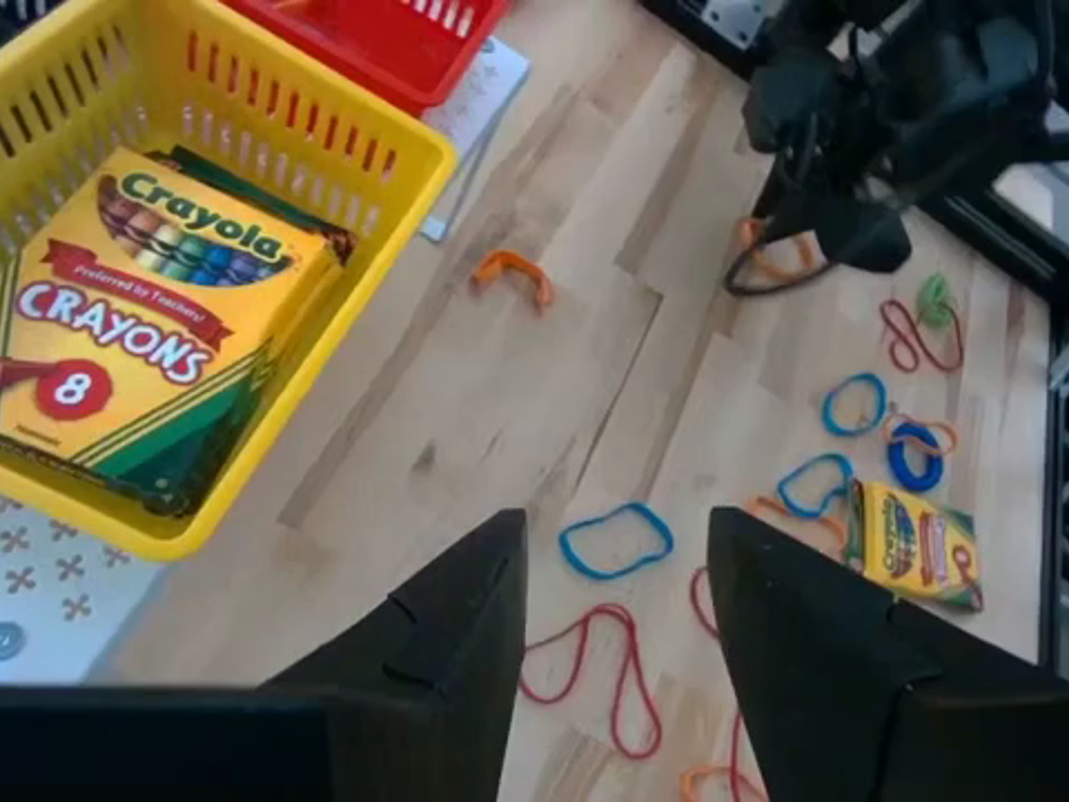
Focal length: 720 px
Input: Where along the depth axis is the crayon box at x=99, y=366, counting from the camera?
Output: approx. 19.4 cm
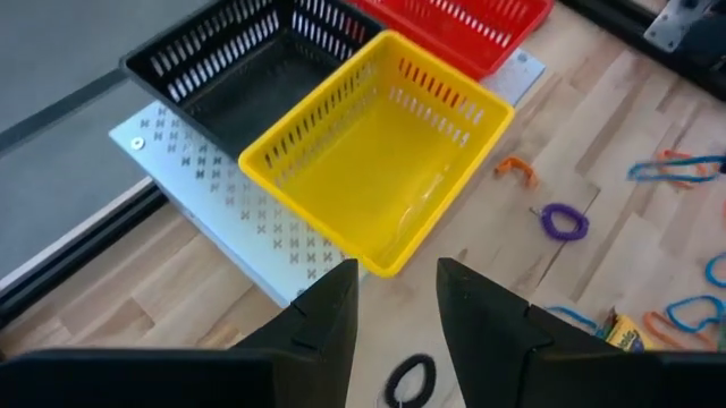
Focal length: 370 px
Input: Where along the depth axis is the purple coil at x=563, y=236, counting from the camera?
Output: approx. 42.7 cm
